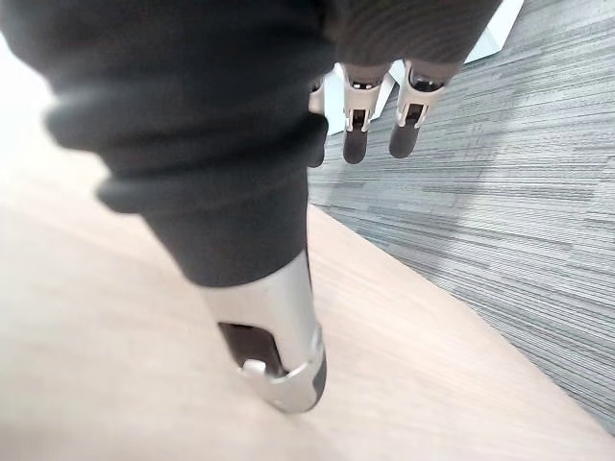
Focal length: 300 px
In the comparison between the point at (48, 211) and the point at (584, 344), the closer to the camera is the point at (48, 211).
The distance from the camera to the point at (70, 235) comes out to 76 millimeters.
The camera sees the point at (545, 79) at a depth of 630 millimeters.
